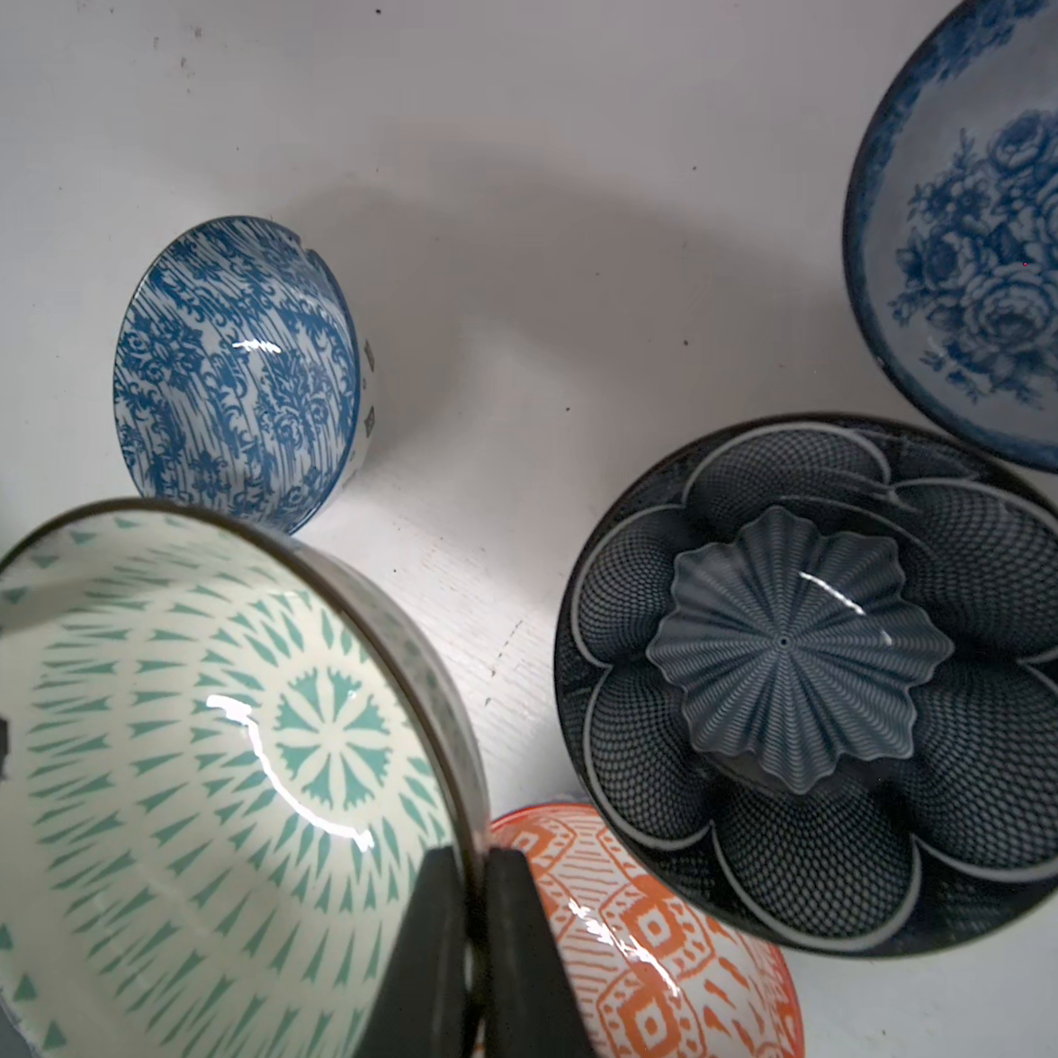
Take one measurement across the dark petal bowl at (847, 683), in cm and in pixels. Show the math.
True size ≈ 11.0 cm
Opposite edges: (711, 910), (983, 456)
Size in the image = √((983 - 711)² + (910 - 456)²) = 529 px
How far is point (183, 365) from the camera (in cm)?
26.7
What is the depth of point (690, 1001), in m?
0.217
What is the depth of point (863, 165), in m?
0.151
